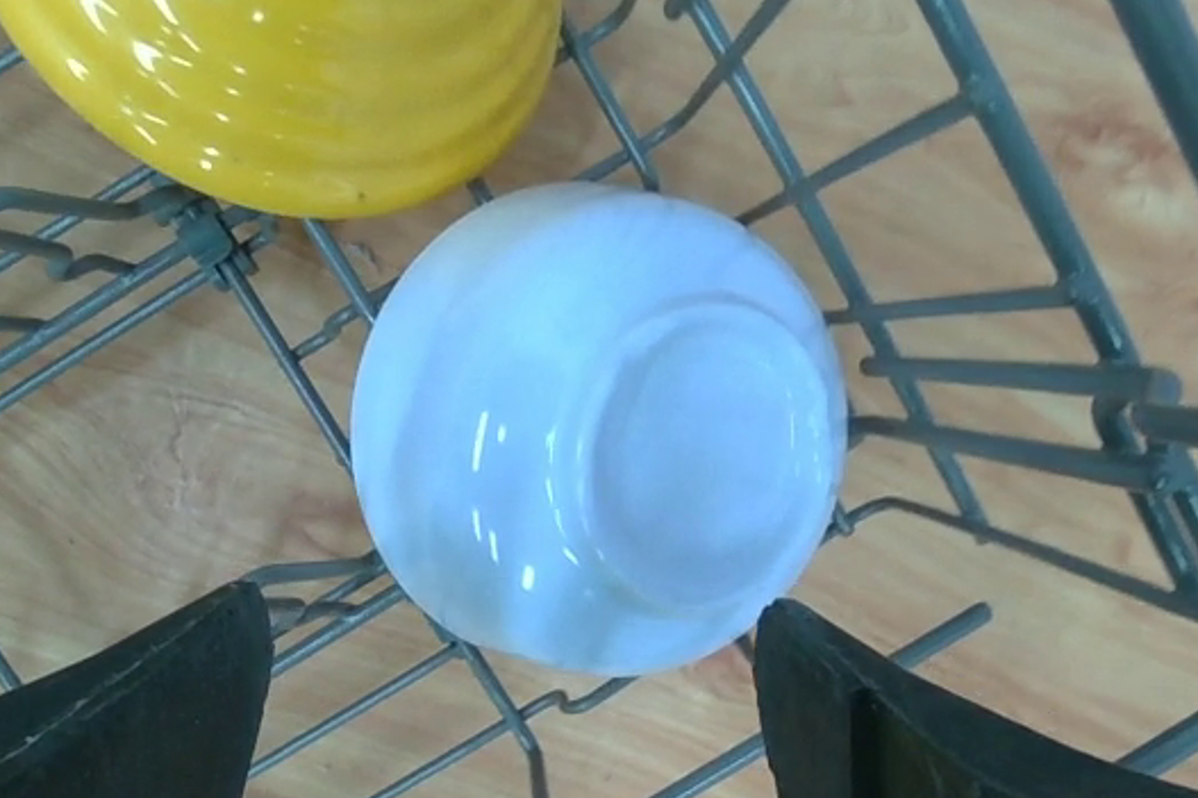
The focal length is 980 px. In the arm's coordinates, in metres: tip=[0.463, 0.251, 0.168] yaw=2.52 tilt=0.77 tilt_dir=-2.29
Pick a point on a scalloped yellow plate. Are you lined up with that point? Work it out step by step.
Scalloped yellow plate: pixel (319, 80)
Where the gripper would land if lowered straight down: (501, 565)
Error right in the picture ≈ -0.032 m
Error up in the picture ≈ 0.090 m
Picture right, in the arm's axes = (cos(yaw), sin(yaw)) = (cos(2.52), sin(2.52)) = (-0.813, 0.582)
Picture up, in the arm's axes = (-sin(yaw), cos(yaw)) = (-0.582, -0.813)
Move = error right * picture right + error up * picture up = -0.032 * (-0.813, 0.582) + 0.090 * (-0.582, -0.813) = (-0.026, -0.092) m
New position = tip + move = (0.463, 0.251) + (-0.026, -0.092) = (0.437, 0.159) m
Length of the move = sqrt((-0.026)^2 + (-0.092)^2) = 0.096 m
Lined up (within 0.02 m)? 0.096 >= 0.02, so no
